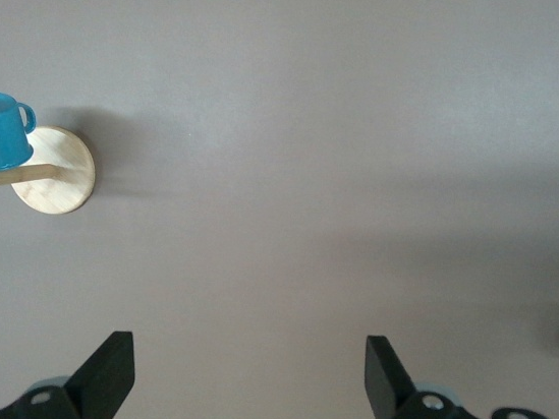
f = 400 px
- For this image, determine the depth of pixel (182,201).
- 0.592 m
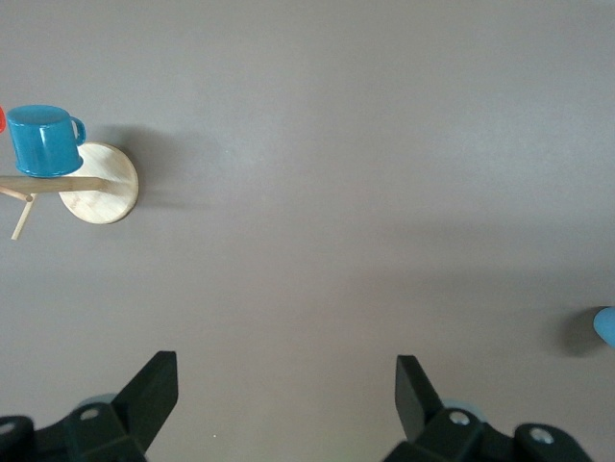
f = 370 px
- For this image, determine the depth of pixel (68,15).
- 0.574 m
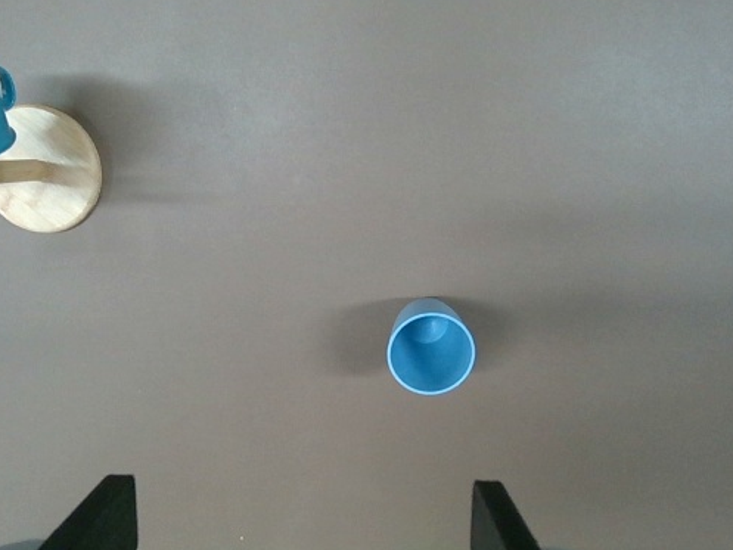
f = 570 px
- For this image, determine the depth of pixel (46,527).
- 0.687 m
